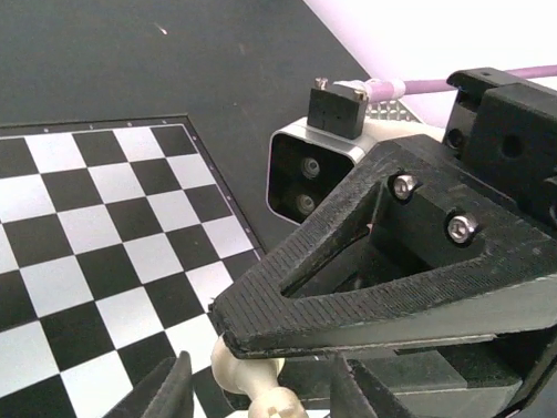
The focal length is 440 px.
Q: Please report the distance between the lens and the surface at (155, 159).
A: Roughly 33.7 cm from the viewpoint.
Q: What's the z-distance of the surface at (319, 122) from the camera?
A: The surface at (319, 122) sits about 17.9 cm away.
Q: From the camera, how far is the surface at (198, 87)?
A: Looks like 44.1 cm.
Q: For this image, determine the depth of the surface at (106, 393).
A: It's roughly 22.4 cm from the lens.
